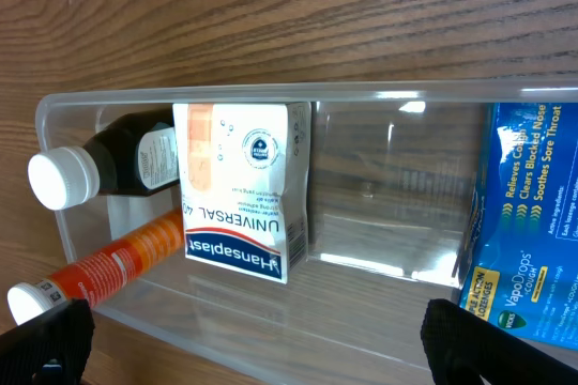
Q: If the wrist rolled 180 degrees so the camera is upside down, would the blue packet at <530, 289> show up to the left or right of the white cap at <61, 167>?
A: left
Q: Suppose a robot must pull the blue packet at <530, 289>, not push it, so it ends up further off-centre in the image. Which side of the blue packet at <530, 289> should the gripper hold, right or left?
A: right
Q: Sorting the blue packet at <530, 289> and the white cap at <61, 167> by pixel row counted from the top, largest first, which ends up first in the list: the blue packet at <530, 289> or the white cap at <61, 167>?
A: the blue packet
